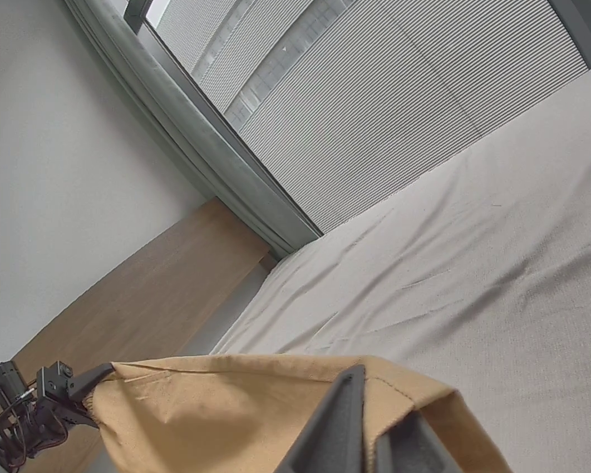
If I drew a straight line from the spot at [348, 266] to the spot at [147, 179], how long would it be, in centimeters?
roughly 112.8 centimeters
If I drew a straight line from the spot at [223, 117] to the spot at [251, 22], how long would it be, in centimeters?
roughly 48.3 centimeters
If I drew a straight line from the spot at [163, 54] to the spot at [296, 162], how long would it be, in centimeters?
roughly 95.6 centimeters
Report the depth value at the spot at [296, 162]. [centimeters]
roughly 133.9 centimeters
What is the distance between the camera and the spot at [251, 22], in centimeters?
roughly 109.8 centimeters
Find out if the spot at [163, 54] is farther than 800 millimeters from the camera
yes
